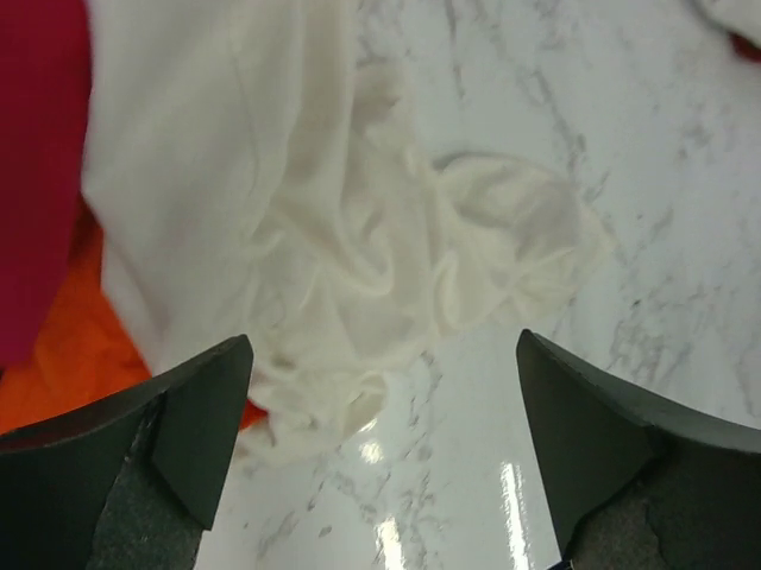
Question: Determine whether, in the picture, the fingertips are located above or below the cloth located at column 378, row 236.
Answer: Below

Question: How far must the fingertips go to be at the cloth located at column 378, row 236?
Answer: About 0.135 m

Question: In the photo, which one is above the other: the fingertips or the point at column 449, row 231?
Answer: The point at column 449, row 231

